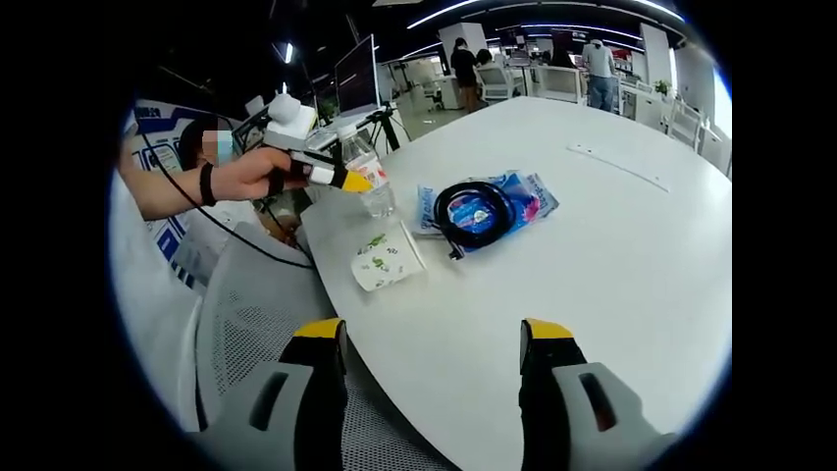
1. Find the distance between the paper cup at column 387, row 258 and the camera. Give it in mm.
approx. 228 mm
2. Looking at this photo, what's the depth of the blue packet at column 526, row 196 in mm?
approx. 264 mm
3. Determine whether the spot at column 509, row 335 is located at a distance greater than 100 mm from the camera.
yes
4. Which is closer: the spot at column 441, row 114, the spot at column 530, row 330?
the spot at column 530, row 330
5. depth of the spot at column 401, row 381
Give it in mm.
approx. 167 mm
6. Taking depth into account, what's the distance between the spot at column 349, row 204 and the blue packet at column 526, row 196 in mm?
approx. 366 mm
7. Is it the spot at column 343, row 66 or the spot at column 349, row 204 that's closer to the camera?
the spot at column 349, row 204
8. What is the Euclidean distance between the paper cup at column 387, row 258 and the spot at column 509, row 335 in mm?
approx. 155 mm
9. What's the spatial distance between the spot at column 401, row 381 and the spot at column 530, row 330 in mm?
approx. 151 mm
